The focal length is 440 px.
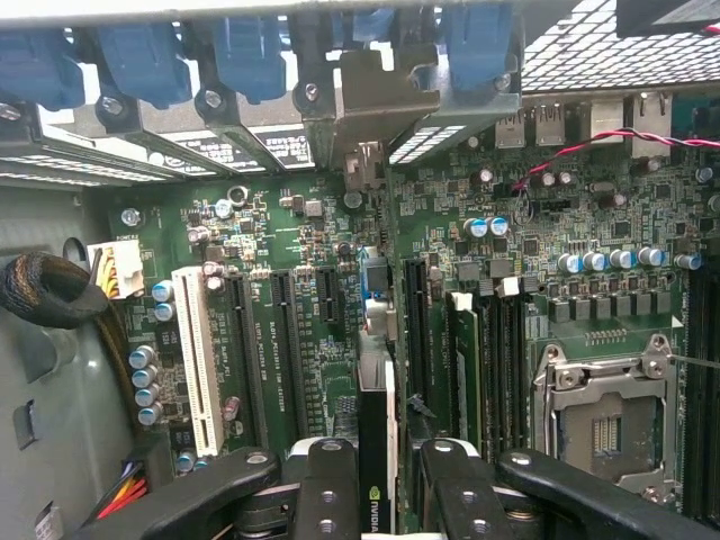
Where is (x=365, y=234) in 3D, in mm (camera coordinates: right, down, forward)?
(3, -19, 206)

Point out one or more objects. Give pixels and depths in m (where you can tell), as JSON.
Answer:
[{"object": "green motherboard", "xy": [305, 225], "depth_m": 0.203}, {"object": "gpu", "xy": [378, 471]}]

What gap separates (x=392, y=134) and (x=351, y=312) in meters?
0.112

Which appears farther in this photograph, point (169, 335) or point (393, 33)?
point (169, 335)

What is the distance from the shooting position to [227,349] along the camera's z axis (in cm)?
20.7

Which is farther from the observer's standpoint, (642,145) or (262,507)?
(642,145)

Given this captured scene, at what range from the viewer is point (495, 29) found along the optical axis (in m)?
0.078

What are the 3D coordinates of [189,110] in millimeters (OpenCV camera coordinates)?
(-36, -35, 93)

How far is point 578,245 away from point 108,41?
0.671 ft

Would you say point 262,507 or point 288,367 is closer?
point 262,507

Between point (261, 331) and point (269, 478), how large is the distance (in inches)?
4.68

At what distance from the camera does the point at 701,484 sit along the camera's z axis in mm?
234

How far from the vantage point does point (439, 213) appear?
0.676 ft

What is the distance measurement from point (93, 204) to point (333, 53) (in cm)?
15.3

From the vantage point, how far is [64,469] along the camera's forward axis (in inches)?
6.49

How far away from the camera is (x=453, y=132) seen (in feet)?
0.386

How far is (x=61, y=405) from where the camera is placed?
0.544 ft

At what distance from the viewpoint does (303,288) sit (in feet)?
0.679
